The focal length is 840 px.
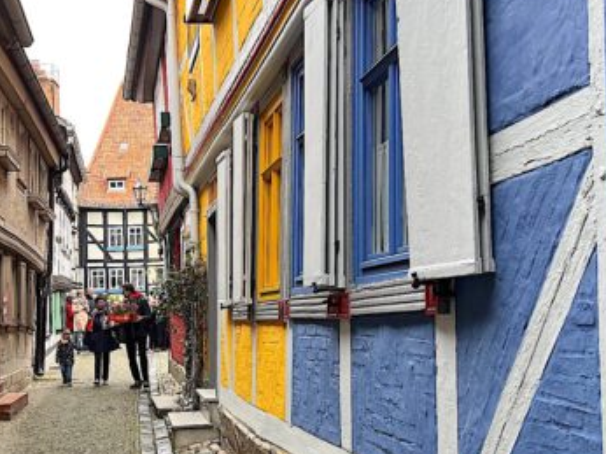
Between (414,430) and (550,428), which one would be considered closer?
(550,428)

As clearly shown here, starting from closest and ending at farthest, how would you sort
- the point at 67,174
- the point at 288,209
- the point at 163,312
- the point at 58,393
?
1. the point at 288,209
2. the point at 163,312
3. the point at 58,393
4. the point at 67,174

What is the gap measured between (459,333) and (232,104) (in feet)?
15.7

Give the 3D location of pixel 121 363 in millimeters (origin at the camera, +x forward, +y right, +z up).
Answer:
(21060, -4675, -3525)

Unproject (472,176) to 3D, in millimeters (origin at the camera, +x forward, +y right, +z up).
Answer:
(2590, 500, 149)

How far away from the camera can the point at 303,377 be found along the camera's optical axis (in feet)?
15.8

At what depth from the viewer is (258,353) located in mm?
6128

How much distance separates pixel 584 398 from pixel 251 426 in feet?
14.5

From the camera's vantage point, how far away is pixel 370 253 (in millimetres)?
3878

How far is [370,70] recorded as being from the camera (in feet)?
12.7

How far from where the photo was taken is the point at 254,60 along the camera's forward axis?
6.18 meters

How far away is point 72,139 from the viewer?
24.7 metres

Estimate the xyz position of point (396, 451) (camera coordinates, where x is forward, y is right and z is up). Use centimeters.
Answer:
(333, 37, -89)

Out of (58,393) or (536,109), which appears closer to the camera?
(536,109)

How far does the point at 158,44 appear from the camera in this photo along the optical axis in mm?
14576

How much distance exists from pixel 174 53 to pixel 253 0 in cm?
502

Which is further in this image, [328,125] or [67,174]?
[67,174]

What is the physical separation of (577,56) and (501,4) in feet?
1.56

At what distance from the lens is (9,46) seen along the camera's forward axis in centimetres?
1028

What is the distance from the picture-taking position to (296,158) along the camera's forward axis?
5.22 meters

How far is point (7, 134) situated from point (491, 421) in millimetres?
10805

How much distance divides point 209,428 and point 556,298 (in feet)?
19.4

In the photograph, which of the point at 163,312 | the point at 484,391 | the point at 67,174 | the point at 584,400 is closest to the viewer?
the point at 584,400
